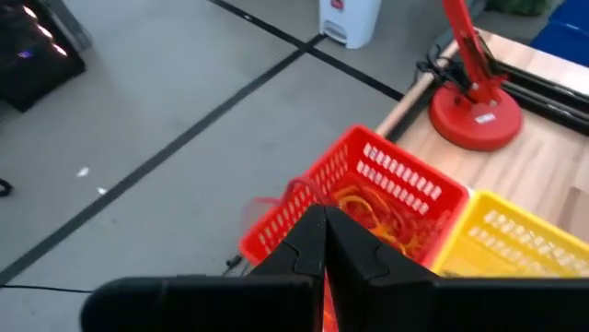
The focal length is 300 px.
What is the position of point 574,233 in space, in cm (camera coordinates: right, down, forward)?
(38.8, 9.1, 41.3)

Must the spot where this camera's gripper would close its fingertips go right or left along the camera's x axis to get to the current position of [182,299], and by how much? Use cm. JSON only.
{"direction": "left", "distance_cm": 2.4}

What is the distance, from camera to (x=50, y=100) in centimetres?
181.9

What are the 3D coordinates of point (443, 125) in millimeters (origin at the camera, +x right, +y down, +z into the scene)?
(247, -72, 502)

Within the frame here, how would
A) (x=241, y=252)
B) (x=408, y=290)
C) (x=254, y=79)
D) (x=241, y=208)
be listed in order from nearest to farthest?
(x=408, y=290)
(x=241, y=252)
(x=241, y=208)
(x=254, y=79)

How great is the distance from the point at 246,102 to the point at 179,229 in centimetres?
82.3

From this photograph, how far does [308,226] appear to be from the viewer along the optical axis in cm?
8.6

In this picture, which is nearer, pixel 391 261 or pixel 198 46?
pixel 391 261

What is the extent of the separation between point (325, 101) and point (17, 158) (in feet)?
5.594

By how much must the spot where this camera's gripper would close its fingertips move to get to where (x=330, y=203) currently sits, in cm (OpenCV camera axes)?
(2.2, 1.3, 17.1)

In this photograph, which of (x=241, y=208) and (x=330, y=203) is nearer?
(x=330, y=203)

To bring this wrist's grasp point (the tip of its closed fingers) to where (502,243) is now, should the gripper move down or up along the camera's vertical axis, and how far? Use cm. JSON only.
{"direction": "down", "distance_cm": 4.4}

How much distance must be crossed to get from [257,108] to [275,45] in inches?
23.80

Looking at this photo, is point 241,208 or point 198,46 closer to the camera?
point 241,208

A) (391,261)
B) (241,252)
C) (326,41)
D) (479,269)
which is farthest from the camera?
(326,41)

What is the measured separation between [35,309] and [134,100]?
1.166 meters

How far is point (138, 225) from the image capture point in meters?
1.356

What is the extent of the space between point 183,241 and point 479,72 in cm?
125.3

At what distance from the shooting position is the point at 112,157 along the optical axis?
61.87 inches

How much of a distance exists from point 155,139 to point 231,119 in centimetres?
42.6

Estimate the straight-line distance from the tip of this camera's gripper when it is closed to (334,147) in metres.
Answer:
0.158

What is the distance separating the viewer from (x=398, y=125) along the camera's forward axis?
0.517 m

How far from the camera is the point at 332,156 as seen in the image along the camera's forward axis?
26.5 centimetres

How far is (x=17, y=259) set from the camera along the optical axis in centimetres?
128.2

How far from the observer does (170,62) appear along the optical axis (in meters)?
2.002

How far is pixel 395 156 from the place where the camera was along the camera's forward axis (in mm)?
265

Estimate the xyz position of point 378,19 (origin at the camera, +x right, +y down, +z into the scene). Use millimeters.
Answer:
(604, -1100, 2190)
